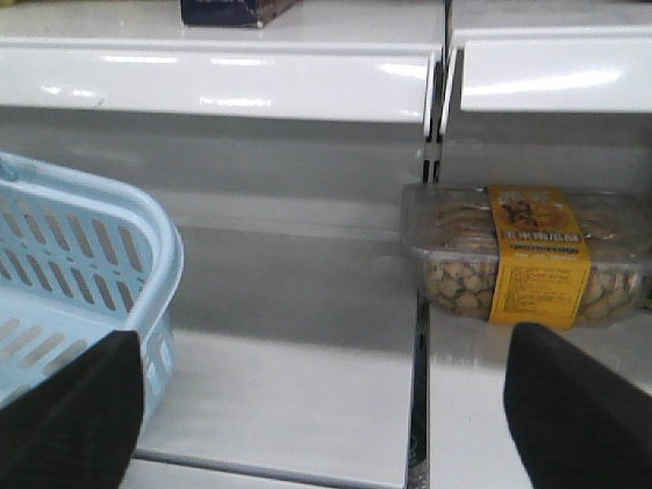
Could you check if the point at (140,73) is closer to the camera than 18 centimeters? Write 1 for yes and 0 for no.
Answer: 0
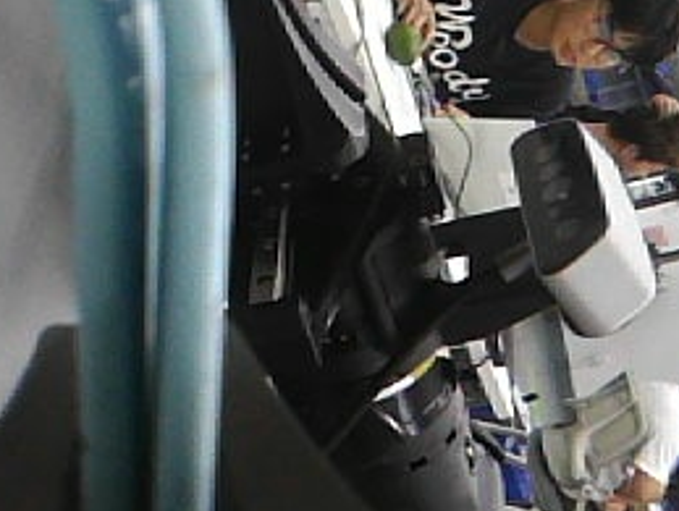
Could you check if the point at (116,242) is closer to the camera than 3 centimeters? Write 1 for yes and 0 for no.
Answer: 0
